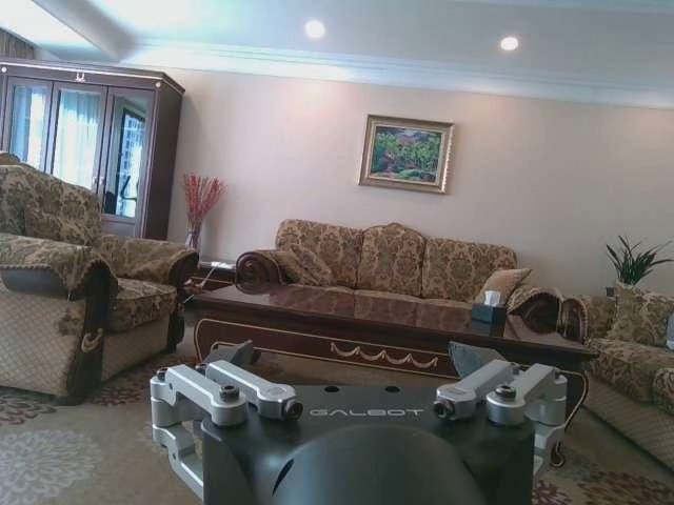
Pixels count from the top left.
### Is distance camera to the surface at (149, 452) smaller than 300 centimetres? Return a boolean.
true

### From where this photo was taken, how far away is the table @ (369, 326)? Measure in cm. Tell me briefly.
Seen from the camera, the table @ (369, 326) lies at a depth of 173 centimetres.

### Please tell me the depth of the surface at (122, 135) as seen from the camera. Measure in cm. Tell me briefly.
The surface at (122, 135) sits 368 centimetres from the camera.

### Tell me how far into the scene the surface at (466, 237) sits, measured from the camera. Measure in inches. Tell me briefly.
Along the camera's viewing axis, the surface at (466, 237) is 147 inches out.

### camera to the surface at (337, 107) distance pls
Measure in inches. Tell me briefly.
Relative to the camera, the surface at (337, 107) sits at a depth of 151 inches.

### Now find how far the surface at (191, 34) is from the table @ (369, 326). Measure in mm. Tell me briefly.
Taking depth into account, the table @ (369, 326) and the surface at (191, 34) are 3398 millimetres apart.

